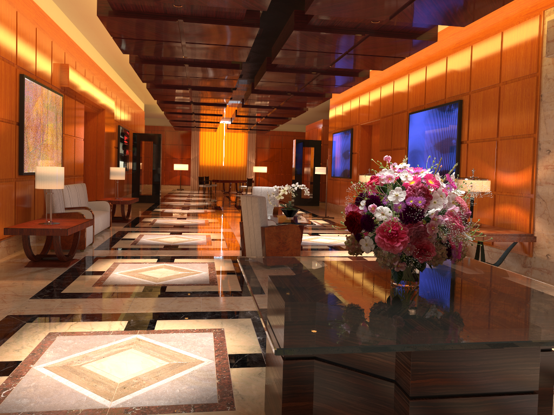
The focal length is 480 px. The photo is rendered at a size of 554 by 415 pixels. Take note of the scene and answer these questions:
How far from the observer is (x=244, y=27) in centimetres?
665

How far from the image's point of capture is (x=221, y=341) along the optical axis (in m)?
3.62

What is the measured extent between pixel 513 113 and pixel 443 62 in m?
2.35

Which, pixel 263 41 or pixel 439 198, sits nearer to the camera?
pixel 439 198

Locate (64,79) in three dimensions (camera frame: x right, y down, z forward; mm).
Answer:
(-3922, -2009, 8855)

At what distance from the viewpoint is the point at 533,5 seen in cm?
641

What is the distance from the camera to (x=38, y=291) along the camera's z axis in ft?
16.1

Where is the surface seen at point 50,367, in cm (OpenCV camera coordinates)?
(-145, 115, 308)

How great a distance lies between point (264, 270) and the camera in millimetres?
2667

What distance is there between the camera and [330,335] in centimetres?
165

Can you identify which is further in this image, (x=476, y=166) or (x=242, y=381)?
(x=476, y=166)

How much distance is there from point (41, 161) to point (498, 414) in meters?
7.64

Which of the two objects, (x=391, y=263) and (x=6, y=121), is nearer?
(x=391, y=263)

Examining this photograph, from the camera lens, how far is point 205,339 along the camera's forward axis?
3.67 meters

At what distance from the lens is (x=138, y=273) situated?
5.87m

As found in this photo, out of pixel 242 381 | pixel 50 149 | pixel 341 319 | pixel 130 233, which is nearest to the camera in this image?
pixel 341 319

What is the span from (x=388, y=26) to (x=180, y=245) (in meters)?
4.72

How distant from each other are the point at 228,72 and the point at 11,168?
4.62m

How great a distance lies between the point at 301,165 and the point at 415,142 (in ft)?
28.2

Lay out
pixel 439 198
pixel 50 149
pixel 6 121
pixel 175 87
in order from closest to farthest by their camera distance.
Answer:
1. pixel 439 198
2. pixel 6 121
3. pixel 50 149
4. pixel 175 87

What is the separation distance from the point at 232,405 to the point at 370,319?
123cm

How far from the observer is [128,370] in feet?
10.1

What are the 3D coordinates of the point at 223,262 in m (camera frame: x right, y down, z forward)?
(-0.75, 1.04, 6.70)
